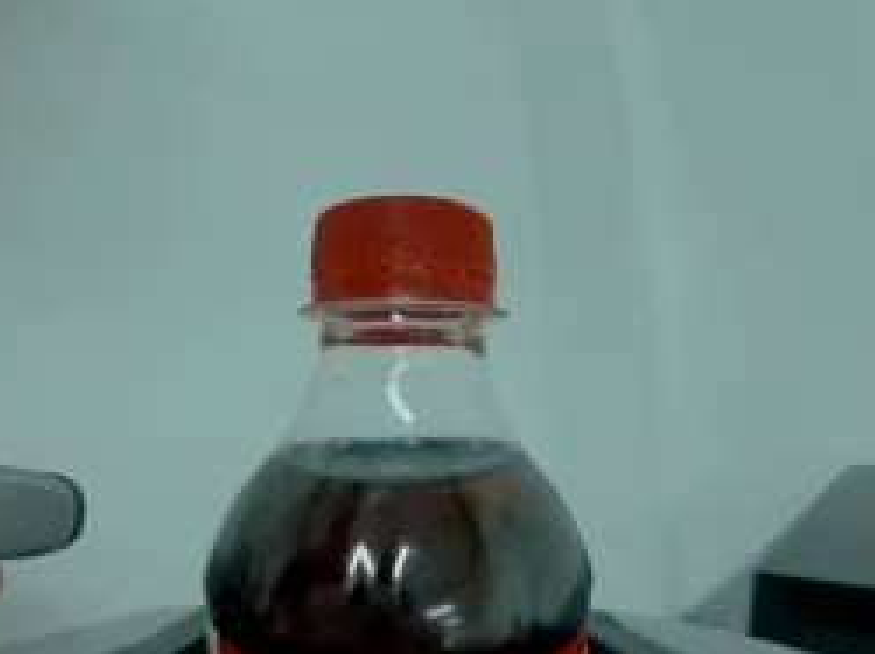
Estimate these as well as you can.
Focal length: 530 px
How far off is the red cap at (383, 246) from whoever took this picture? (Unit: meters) The estimated depth of the red cap at (383, 246) from the camera is 0.071 meters.
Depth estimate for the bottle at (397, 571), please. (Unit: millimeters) Along the camera's viewing axis, the bottle at (397, 571) is 59 millimeters out.
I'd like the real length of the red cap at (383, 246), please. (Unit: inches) The span of the red cap at (383, 246) along its longest direction is 1.0 inches.
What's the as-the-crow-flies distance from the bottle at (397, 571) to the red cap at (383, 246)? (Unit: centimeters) The straight-line distance between the bottle at (397, 571) and the red cap at (383, 246) is 4.2 centimeters.
